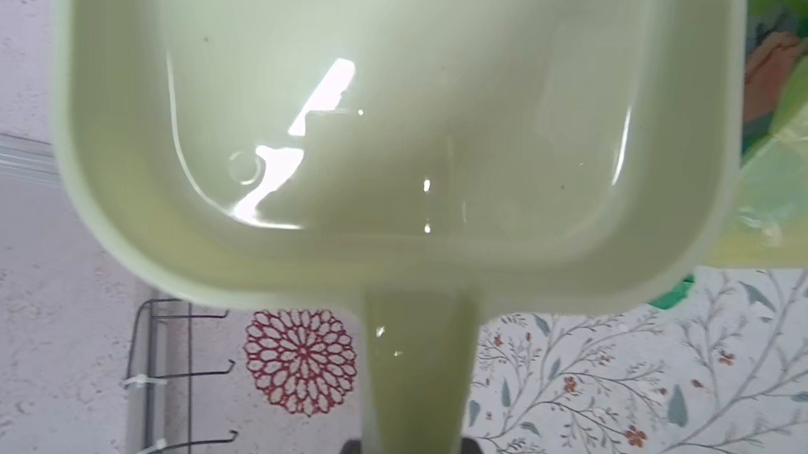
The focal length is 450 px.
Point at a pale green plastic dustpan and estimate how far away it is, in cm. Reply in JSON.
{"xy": [400, 30], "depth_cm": 9.1}
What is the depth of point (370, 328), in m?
0.078
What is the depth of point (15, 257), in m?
0.503
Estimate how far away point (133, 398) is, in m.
0.466
